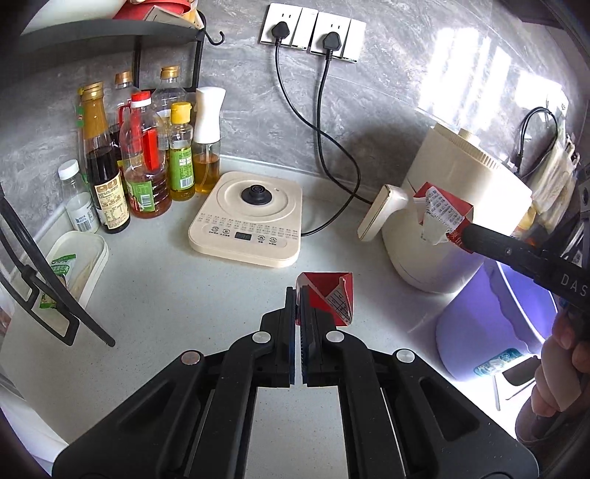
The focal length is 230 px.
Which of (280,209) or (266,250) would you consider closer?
(266,250)

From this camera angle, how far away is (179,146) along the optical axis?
33.7 centimetres

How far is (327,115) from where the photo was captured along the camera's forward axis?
39.3 cm

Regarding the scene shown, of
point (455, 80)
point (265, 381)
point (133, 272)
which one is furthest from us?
point (455, 80)

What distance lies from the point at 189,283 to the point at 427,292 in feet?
1.308

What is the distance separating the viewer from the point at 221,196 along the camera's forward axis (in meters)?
0.391

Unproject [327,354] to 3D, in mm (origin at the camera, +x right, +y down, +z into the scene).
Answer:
(12, 43, 74)

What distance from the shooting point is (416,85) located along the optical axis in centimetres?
32.4

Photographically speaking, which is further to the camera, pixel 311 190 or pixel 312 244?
pixel 311 190

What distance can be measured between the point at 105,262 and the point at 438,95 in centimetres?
67.3

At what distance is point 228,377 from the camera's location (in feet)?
0.184

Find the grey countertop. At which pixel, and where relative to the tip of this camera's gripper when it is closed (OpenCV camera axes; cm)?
[155, 294], offset (-18.6, 4.3, 12.5)

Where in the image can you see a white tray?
(79,258)

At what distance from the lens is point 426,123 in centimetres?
37.4

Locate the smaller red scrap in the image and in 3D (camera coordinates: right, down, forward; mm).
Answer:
[332,299], at (23, 38, 135)

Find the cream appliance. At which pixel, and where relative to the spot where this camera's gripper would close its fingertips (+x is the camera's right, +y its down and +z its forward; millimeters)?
(413, 257), offset (194, 0, 204)

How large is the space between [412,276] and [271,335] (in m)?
0.336

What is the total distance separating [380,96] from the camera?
0.353 metres

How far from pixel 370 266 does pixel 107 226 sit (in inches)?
18.33

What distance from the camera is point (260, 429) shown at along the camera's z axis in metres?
0.170

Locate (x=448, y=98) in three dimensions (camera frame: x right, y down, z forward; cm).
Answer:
(31.9, -28.7, 32.4)

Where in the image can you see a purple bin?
(479, 331)
